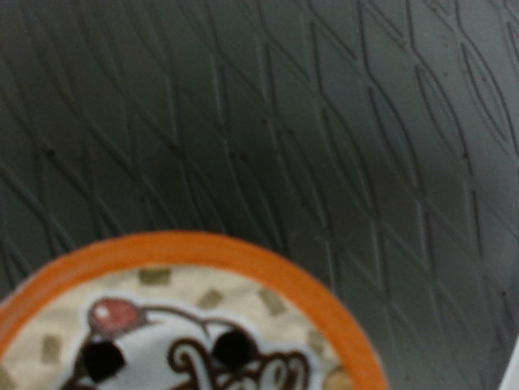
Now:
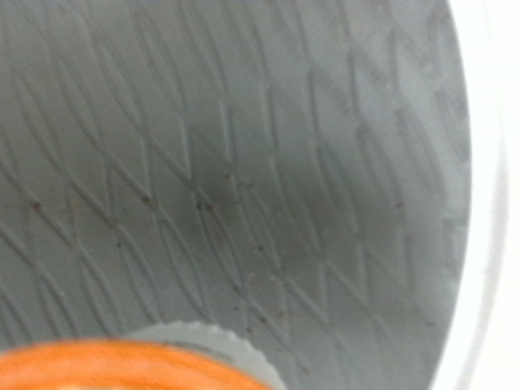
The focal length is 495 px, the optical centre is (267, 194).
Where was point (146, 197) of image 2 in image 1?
[173, 145]
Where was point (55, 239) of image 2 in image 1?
[71, 193]
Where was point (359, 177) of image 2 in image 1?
[416, 122]
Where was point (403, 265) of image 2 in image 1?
[469, 224]
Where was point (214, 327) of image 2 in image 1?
hidden
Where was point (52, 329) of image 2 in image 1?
hidden
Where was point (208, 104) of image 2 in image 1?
[243, 39]
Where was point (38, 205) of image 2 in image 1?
[52, 153]
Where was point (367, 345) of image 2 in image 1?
[427, 318]
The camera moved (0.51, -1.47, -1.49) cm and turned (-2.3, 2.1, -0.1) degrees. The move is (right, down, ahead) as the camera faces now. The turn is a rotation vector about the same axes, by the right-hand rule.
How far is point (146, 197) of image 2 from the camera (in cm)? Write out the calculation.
Same point in image 1: (173, 145)
Lens distortion: small
Corrected for the turn = (173, 145) rotated by (2.3, -2.1, 0.1) degrees = (154, 124)
Disparity in y = 124 − 197 = -73 px
Pixels from centre = 124 − 194 = -70 px
Depth = (focal length × move down − pixels from centre × move ahead) ÷ disparity = (495 × (-1.47) − (-70) × (-1.49)) ÷ (-73) = (-727.65 − 104.3) ÷ (-73) = -831.95 ÷ (-73) = 11.4 cm
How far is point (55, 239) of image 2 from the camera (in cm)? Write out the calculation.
Same point in image 1: (71, 193)
Lens distortion: small
Corrected for the turn = (71, 193) rotated by (2.3, -2.1, 0.1) degrees = (50, 173)
Disparity in y = 173 − 239 = -66 px
Pixels from centre = 173 − 194 = -21 px
Depth = (focal length × move down − pixels from centre × move ahead) ÷ disparity = (495 × (-1.47) − (-21) × (-1.49)) ÷ (-66) = (-727.65 − 31.29) ÷ (-66) = -758.94 ÷ (-66) = 11.5 cm
